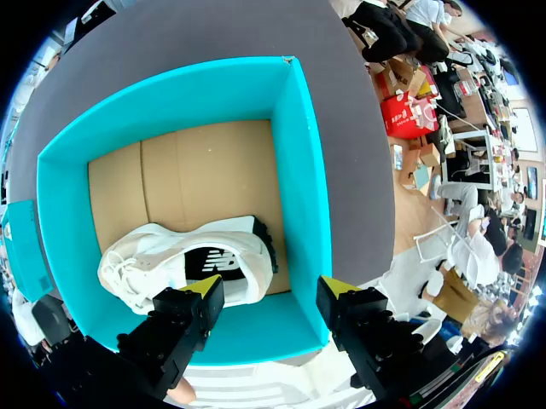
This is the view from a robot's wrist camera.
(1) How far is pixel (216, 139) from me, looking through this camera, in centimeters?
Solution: It's about 24.0 cm away.
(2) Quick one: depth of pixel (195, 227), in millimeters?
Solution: 249 mm or so.
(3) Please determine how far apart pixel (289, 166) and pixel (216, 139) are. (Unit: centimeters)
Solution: About 12.2 cm apart.
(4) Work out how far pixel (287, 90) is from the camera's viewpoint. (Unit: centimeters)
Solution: About 14.9 cm from the camera.
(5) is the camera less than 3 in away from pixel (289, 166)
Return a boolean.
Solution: false
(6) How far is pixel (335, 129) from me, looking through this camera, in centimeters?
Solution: It's about 27.2 cm away.
